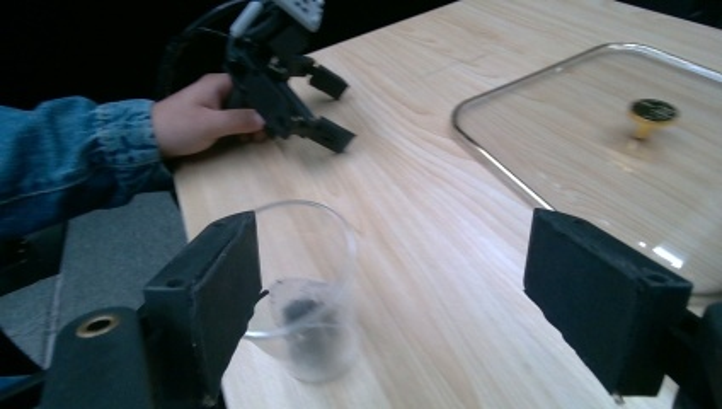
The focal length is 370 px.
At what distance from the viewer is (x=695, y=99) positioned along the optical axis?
33.7 centimetres

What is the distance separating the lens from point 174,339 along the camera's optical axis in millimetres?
63

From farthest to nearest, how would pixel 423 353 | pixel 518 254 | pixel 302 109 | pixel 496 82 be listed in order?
1. pixel 496 82
2. pixel 302 109
3. pixel 518 254
4. pixel 423 353

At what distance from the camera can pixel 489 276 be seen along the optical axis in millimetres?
245

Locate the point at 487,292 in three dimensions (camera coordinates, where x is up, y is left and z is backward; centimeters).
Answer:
(-5.7, -8.2, -23.8)

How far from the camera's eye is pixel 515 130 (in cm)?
34.2

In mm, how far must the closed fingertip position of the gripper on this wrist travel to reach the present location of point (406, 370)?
136

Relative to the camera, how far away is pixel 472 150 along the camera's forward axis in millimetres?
331

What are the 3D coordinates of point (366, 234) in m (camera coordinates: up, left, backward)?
(-0.023, -0.005, -0.283)

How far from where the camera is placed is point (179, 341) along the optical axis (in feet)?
0.205

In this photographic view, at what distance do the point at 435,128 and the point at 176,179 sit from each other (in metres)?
0.257

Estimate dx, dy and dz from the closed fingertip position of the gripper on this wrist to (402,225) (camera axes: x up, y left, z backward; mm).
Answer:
(-10, -24, -172)

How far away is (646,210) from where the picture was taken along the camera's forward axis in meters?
0.265

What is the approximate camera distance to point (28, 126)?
0.295 meters

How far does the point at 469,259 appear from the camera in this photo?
256mm

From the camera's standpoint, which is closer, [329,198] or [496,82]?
[329,198]

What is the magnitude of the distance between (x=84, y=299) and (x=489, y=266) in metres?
1.236

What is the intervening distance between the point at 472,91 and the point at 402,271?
23.5cm

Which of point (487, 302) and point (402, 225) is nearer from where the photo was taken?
point (487, 302)

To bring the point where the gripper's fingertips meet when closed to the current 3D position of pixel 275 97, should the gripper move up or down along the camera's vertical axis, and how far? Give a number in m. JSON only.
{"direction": "up", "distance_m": 0.093}

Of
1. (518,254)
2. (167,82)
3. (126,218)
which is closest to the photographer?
(518,254)

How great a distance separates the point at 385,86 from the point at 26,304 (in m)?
1.286

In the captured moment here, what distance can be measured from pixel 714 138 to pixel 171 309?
0.408 metres

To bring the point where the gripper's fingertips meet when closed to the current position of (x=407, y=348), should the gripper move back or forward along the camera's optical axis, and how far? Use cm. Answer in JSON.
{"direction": "forward", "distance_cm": 10.9}

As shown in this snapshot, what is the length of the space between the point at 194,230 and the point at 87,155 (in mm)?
109

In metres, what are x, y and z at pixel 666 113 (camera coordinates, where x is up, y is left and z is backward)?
(0.071, -0.240, -0.288)

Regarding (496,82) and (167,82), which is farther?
(496,82)
